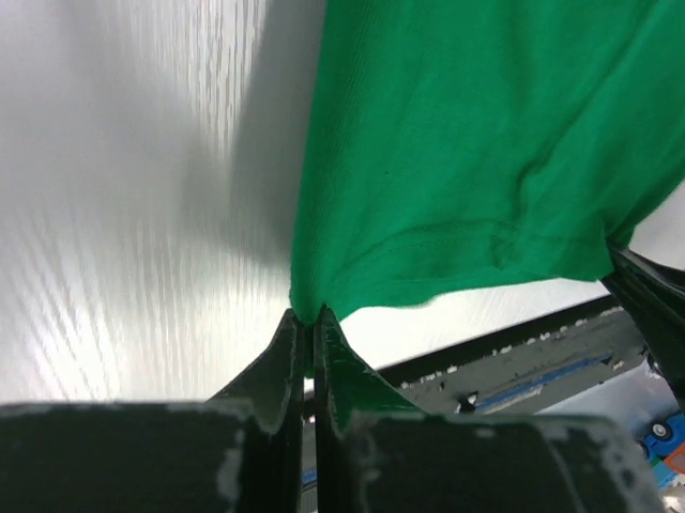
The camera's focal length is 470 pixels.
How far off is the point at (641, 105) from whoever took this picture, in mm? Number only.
193
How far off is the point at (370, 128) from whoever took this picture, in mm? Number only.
137
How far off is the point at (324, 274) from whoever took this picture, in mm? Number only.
162
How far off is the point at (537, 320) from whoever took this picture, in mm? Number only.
288
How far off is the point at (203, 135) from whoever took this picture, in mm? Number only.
116
